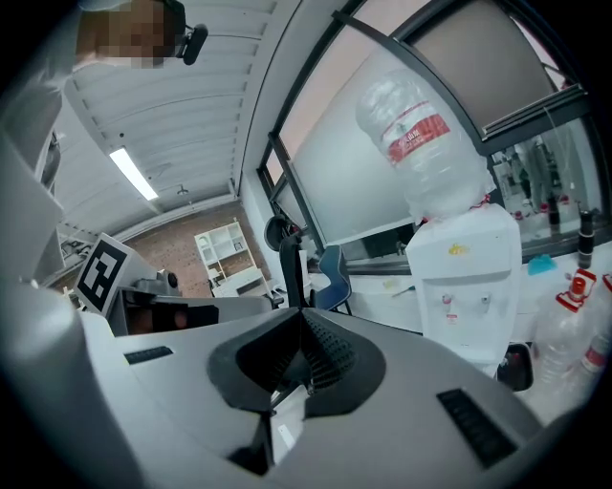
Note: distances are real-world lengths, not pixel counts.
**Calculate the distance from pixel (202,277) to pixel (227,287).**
About 676 millimeters.

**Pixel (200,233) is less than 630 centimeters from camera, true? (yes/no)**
Yes.

